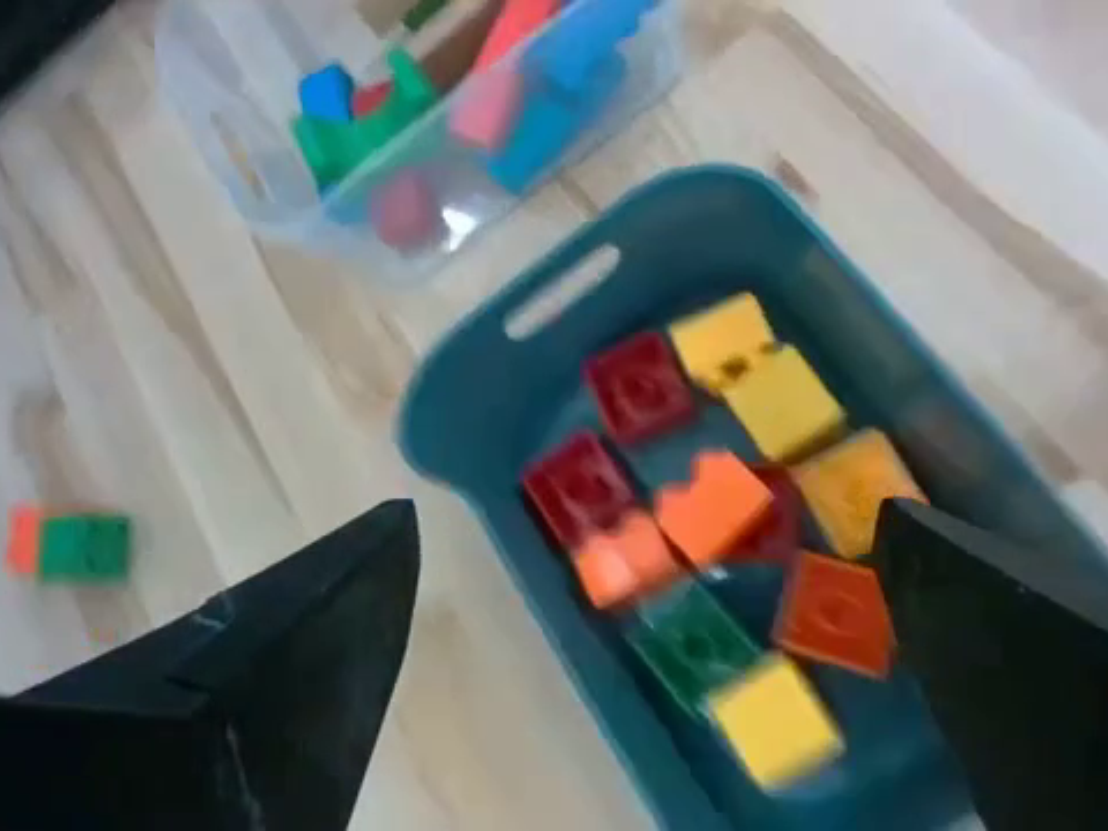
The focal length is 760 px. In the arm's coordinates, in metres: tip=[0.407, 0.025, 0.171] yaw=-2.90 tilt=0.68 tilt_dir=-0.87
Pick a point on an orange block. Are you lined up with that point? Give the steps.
Orange block: at (714, 508)
Going straight down, the gripper lands at: (784, 571)
Error right in the picture ~ -0.016 m
Error up in the picture ~ 0.017 m
Picture right, in the arm's axes = (cos(yaw), sin(yaw)) = (cos(-2.90), sin(-2.90)) = (-0.971, -0.239)
Picture up, in the arm's axes = (-sin(yaw), cos(yaw)) = (0.239, -0.971)
Move = error right * picture right + error up * picture up = -0.016 * (-0.971, -0.239) + 0.017 * (0.239, -0.971) = (0.020, -0.013) m
Goal = tip + move = (0.407, 0.025) + (0.020, -0.013) = (0.427, 0.012) m
Length of the move = sqrt(0.020**2 + (-0.013)**2) = 0.024 m
Lined up (within 0.02 m)? 0.024 >= 0.02, so no
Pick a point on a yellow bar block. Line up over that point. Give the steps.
Yellow bar block: at (779, 400)
Going straight down, the gripper lands at: (784, 571)
Error right in the picture ~ 0.003 m
Error up in the picture ~ 0.056 m
Picture right, in the arm's axes = (cos(yaw), sin(yaw)) = (cos(-2.90), sin(-2.90)) = (-0.971, -0.239)
Picture up, in the arm's axes = (-sin(yaw), cos(yaw)) = (0.239, -0.971)
Move = error right * picture right + error up * picture up = 0.003 * (-0.971, -0.239) + 0.056 * (0.239, -0.971) = (0.010, -0.055) m
Goal = tip + move = (0.407, 0.025) + (0.010, -0.055) = (0.417, -0.030) m
Length of the move = sqrt(0.010**2 + (-0.055)**2) = 0.056 m
Lined up before the move (within 0.02 m)? 0.056 >= 0.02, so no
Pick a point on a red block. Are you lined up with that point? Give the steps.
Red block: at (635, 379)
Going straight down, the gripper lands at: (784, 571)
Error right in the picture ~ -0.050 m
Error up in the picture ~ 0.070 m
Picture right, in the arm's axes = (cos(yaw), sin(yaw)) = (cos(-2.90), sin(-2.90)) = (-0.971, -0.239)
Picture up, in the arm's axes = (-sin(yaw), cos(yaw)) = (0.239, -0.971)
Move = error right * picture right + error up * picture up = -0.050 * (-0.971, -0.239) + 0.070 * (0.239, -0.971) = (0.065, -0.056) m
Goal = tip + move = (0.407, 0.025) + (0.065, -0.056) = (0.472, -0.031) m
Length of the move = sqrt(0.065**2 + (-0.056)**2) = 0.086 m
Lined up (within 0.02 m)? 0.086 >= 0.02, so no
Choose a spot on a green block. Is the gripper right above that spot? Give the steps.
Green block: at (81, 541)
Going straight down, the gripper lands at: (784, 571)
Error right in the picture ~ -0.307 m
Error up in the picture ~ 0.013 m
Picture right, in the arm's axes = (cos(yaw), sin(yaw)) = (cos(-2.90), sin(-2.90)) = (-0.971, -0.239)
Picture up, in the arm's axes = (-sin(yaw), cos(yaw)) = (0.239, -0.971)
Move = error right * picture right + error up * picture up = -0.307 * (-0.971, -0.239) + 0.013 * (0.239, -0.971) = (0.301, 0.061) m
Goal = tip + move = (0.407, 0.025) + (0.301, 0.061) = (0.708, 0.086) m
Length of the move = sqrt(0.301**2 + 0.061**2) = 0.307 m
Lined up (within 0.02 m)? 0.307 >= 0.02, so no
